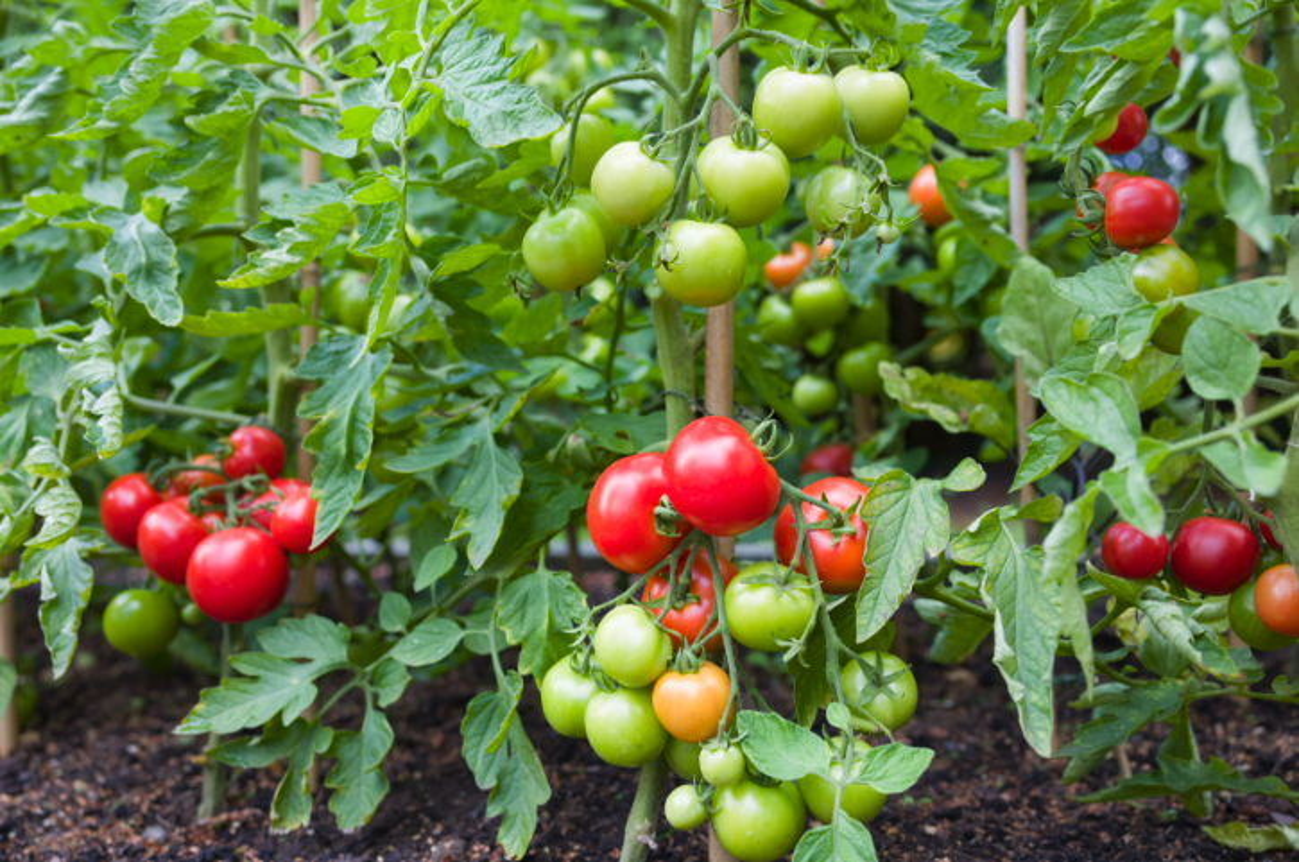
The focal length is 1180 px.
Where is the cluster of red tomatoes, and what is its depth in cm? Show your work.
Position in the image: (674, 633)
Edge pixels: (696, 422), (735, 855)
Size in the image = sqrt((735 - 696)**2 + (855 - 422)**2) = 435 px
Real size ~ 23.1 cm
Distance from the camera = focal length * real size / size in the image = 1180 * 23.1 / 435 = 62.7 cm
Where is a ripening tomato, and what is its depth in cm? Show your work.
Position in the image: (631, 515)
Edge pixels: (631, 456), (633, 574)
Size in the image = sqrt((633 - 631)**2 + (574 - 456)**2) = 118 px
Real size ~ 6.5 cm
Distance from the camera = focal length * real size / size in the image = 1180 * 6.5 / 118 = 65.0 cm
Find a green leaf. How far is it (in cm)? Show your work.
Position in the image: (1018, 617)
Edge pixels: (991, 511), (1050, 751)
Size in the image = sqrt((1050 - 991)**2 + (751 - 511)**2) = 247 px
Real size ~ 11.9 cm
Distance from the camera = focal length * real size / size in the image = 1180 * 11.9 / 247 = 56.9 cm
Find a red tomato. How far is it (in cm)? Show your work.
Position in the image: (719, 477)
Edge pixels: (685, 427), (755, 525)
Size in the image = sqrt((755 - 685)**2 + (525 - 427)**2) = 120 px
Real size ~ 6.2 cm
Distance from the camera = focal length * real size / size in the image = 1180 * 6.2 / 120 = 61.0 cm
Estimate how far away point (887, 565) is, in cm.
59.7
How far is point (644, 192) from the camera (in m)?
0.612
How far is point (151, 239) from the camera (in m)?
0.742
